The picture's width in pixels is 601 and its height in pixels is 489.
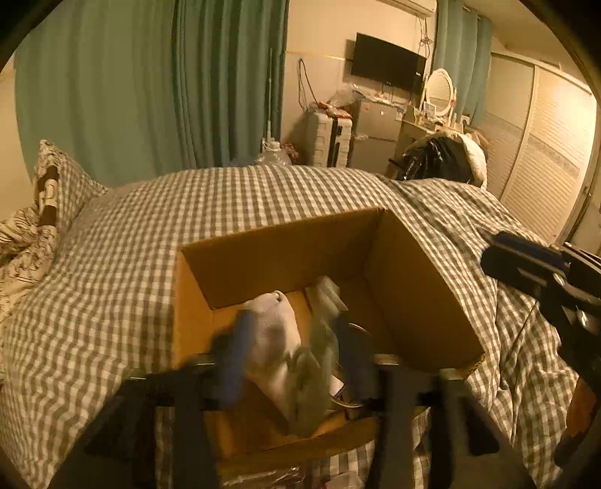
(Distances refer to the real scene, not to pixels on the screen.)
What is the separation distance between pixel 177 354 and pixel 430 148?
54.93 inches

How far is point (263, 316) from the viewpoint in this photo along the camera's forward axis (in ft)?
0.610

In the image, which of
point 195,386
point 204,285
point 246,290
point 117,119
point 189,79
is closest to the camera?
point 195,386

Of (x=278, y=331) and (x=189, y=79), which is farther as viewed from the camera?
(x=189, y=79)

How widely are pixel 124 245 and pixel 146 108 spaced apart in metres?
1.295

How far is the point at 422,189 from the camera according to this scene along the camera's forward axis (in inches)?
20.40

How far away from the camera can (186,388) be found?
0.063 meters

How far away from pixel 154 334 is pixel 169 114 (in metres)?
1.929

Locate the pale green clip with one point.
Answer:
[313,376]

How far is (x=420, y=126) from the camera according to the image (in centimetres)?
155.9

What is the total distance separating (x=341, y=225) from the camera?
23.0 centimetres

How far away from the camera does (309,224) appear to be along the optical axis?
0.217 m

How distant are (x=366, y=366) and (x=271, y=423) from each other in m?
0.164

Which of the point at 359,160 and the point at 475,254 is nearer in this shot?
the point at 475,254

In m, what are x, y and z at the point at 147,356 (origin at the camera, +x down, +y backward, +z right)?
(0.114, -0.211, -0.166)

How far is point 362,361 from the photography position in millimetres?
77

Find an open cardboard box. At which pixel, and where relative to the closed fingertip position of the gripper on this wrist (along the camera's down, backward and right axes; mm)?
[409, 263], offset (-29, -80, 118)

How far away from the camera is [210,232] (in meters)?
0.347

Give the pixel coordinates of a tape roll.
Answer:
[349,395]

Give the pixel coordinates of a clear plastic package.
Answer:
[263,478]

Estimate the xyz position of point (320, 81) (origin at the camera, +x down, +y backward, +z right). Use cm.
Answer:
(-148.9, -153.9, 24.4)
